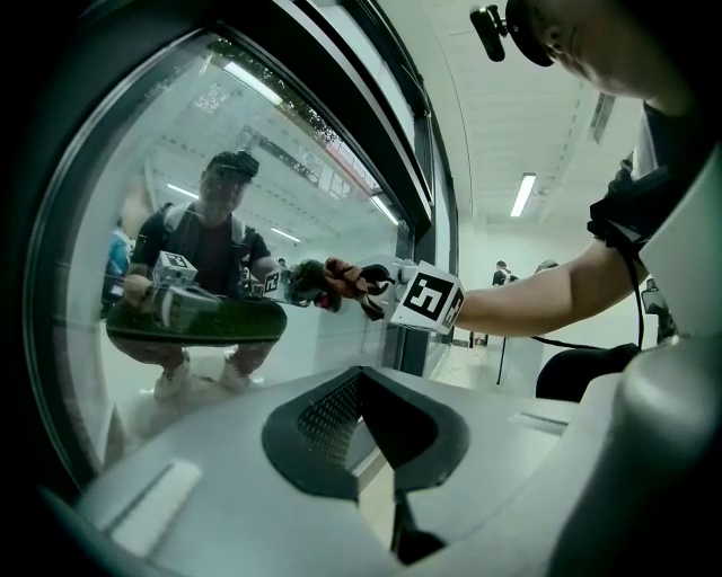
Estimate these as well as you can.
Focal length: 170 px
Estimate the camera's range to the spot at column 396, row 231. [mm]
Approximately 677 mm.
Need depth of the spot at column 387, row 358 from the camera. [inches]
The spot at column 387, row 358 sits about 25.9 in away.
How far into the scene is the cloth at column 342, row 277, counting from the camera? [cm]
26.9 cm or so.
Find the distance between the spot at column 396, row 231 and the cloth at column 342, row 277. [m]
Close to 0.489 m.
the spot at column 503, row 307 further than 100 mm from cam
yes
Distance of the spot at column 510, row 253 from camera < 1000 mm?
no
